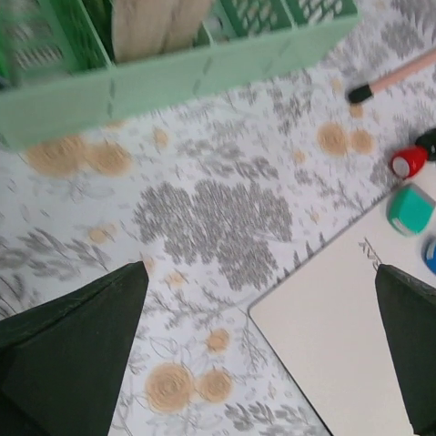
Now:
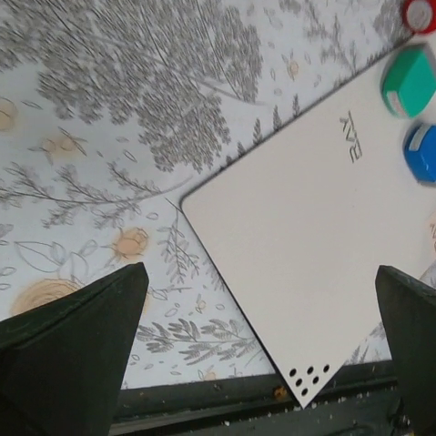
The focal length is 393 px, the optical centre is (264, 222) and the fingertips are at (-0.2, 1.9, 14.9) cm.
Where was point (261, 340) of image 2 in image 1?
[328, 427]
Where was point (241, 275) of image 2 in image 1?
[301, 367]
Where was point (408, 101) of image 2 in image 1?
[409, 223]
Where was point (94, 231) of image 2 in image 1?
[194, 331]
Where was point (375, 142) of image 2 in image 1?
[394, 256]
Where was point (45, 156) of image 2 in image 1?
[167, 285]
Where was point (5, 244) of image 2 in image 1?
[145, 339]
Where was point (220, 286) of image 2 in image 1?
[286, 376]
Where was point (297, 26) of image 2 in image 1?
[312, 191]
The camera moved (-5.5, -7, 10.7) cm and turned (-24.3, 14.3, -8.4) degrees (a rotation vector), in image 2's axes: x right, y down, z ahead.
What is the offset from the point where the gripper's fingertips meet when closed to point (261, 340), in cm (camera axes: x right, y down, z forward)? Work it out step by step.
Match in image 1: (328, 427)
Lens distortion: small
With the camera's turn undone = (328, 427) rotated by (24.3, -14.3, 8.4) degrees = (211, 243)
Shift in y = 243 - 340 = -97 px
Pixels from centre = 243 - 222 = 21 px
Depth = (focal length * move down - pixels from centre * move ahead) / shift = (393 * (-7) - 21 * 10.7) / (-97) = (-2751 - 224.7) / (-97) = -2975.7 / (-97) = 30.7 cm
Right of the camera = (x - centre x) * depth / focal length = (261 - 264) * 30.7 / 393 = -0.2 cm
Down from the camera = (y - centre y) * depth / focal length = (340 - 222) * 30.7 / 393 = 9.2 cm
From the fingertips = (right, down, depth) - fingertips = (-0.2, 9.2, 30.7) - (-0.2, 1.9, 14.9) = (0.0, 7.3, 15.8) cm
Between the fingers? no
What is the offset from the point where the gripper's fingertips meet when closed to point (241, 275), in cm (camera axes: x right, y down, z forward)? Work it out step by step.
Match in image 1: (301, 367)
Lens distortion: small
With the camera's turn undone = (301, 367) rotated by (24.3, -14.3, 8.4) degrees = (193, 191)
Shift in y = 191 - 275 = -84 px
Pixels from centre = 191 - 222 = -31 px
Depth = (focal length * move down - pixels from centre * move ahead) / shift = (393 * (-7) - (-31) * 10.7) / (-84) = (-2751 - (-331.7)) / (-84) = -2419.3 / (-84) = 28.8 cm
Right of the camera = (x - centre x) * depth / focal length = (241 - 264) * 28.8 / 393 = -1.7 cm
Down from the camera = (y - centre y) * depth / focal length = (275 - 222) * 28.8 / 393 = 3.9 cm
From the fingertips = (right, down, depth) - fingertips = (-1.7, 3.9, 28.8) - (-0.2, 1.9, 14.9) = (-1.5, 2.0, 13.9) cm
Between the fingers? no
